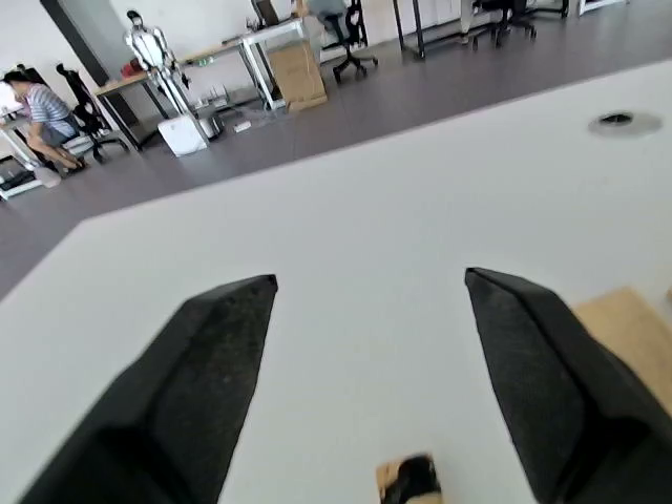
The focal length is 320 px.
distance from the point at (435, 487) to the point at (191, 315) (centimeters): 12
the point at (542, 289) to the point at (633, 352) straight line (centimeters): 12
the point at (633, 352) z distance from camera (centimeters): 15
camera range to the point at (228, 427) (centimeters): 7
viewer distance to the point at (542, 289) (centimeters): 7
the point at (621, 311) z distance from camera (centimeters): 17
